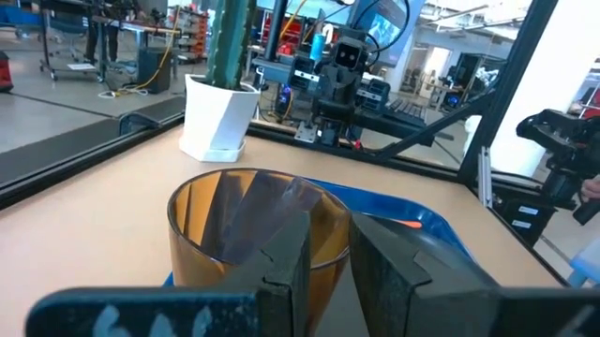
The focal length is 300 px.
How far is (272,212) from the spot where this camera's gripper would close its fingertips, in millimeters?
75

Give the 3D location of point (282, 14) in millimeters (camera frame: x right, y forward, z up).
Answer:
(-76, 1137, 591)

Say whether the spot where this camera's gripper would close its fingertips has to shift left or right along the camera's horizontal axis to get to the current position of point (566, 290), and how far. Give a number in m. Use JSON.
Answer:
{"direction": "right", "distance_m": 0.021}

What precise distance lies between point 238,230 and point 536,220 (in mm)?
863

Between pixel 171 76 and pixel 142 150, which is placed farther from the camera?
pixel 171 76

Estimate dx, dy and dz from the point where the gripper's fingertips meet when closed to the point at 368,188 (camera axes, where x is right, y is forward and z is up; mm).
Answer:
(124, 508, -16)

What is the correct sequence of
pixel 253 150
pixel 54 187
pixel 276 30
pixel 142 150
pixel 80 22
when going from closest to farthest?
1. pixel 54 187
2. pixel 142 150
3. pixel 253 150
4. pixel 276 30
5. pixel 80 22

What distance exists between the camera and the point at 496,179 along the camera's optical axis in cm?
79.0

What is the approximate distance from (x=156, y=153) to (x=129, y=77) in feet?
13.40

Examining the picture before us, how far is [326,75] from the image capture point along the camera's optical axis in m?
0.56

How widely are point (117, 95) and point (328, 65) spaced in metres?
3.69

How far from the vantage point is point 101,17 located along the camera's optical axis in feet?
11.77

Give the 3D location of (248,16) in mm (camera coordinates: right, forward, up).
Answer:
(-92, 516, 265)

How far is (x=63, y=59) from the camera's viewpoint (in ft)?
12.67

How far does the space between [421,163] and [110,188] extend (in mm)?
692

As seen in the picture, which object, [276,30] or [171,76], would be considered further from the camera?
[171,76]

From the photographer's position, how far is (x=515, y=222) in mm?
765

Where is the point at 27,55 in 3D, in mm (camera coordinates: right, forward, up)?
(-3877, 4243, 1632)

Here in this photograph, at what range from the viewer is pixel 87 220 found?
0.37 metres

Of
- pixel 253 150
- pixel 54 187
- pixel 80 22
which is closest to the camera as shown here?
pixel 54 187

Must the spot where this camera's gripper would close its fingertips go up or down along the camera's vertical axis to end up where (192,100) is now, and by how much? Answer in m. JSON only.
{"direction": "up", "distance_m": 0.145}

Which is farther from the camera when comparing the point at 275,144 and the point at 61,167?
the point at 275,144

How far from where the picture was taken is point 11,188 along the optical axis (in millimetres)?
362

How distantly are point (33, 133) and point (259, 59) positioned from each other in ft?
7.12

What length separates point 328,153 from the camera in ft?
2.45

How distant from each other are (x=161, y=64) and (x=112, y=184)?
157.17 inches

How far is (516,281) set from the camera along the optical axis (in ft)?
1.39
